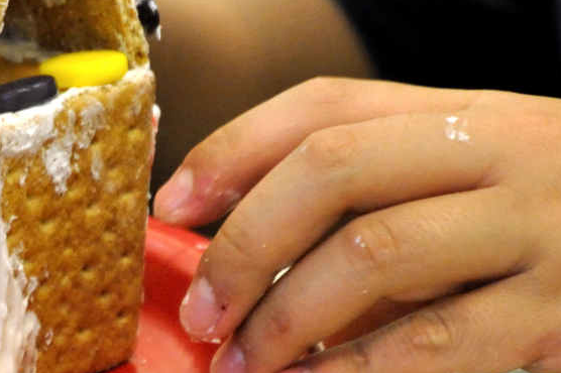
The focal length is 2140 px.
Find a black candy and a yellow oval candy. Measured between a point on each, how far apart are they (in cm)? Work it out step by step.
Black candy: pixel (16, 96), depth ≈ 48.6 cm
Yellow oval candy: pixel (86, 68), depth ≈ 49.9 cm
Gap in the image plane ≈ 1.7 cm
Depth gap = 49.9 − 48.6 = 1.3 cm
Distance = √(gap in the image plane² + depth gap²) = √(1.7² + 1.3²) = 2.1 cm
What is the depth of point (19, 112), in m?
0.486
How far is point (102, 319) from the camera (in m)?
0.518
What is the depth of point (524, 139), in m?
0.460
